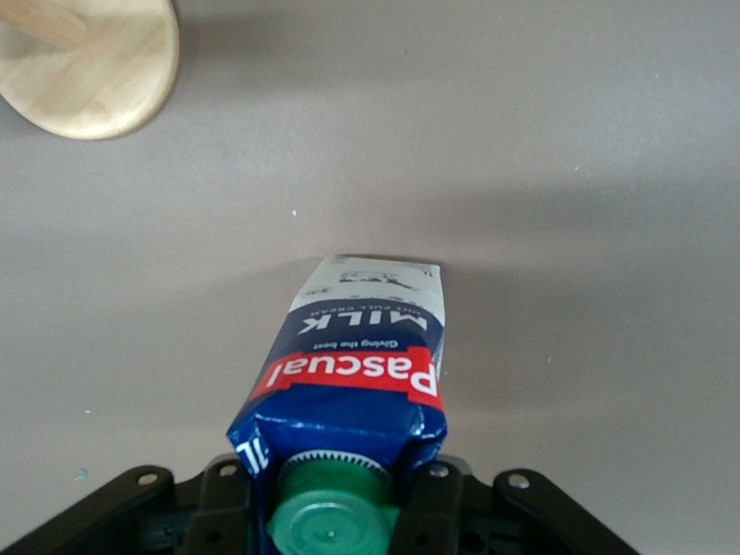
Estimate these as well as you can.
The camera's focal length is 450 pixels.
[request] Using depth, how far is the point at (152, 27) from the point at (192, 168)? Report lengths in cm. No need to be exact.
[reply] 9 cm
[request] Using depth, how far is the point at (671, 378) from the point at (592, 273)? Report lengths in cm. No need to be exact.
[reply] 10 cm
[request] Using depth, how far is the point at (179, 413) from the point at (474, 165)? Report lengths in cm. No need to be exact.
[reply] 28 cm
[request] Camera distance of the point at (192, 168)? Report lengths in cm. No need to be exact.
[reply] 30 cm
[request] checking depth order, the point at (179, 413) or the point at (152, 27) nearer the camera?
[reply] The point at (152, 27)
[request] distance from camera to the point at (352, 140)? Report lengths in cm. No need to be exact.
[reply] 29 cm
